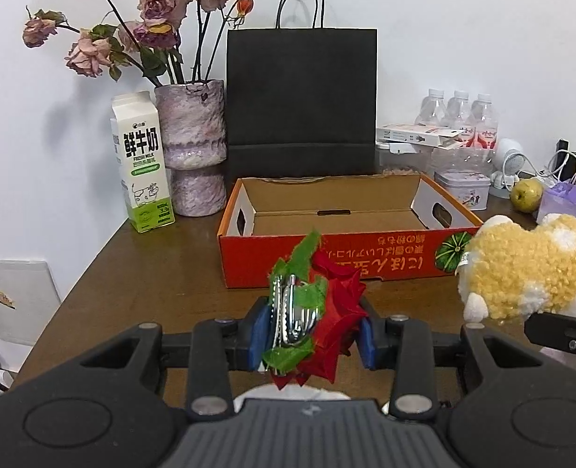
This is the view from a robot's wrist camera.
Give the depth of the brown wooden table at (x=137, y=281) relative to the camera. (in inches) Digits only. 17.2
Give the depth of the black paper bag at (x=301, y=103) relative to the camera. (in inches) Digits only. 21.7
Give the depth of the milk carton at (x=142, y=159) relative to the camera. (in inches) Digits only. 20.8
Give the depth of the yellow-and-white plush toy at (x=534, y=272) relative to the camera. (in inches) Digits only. 5.5
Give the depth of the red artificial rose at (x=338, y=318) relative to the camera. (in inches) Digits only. 4.8
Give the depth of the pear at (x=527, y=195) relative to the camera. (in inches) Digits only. 22.0
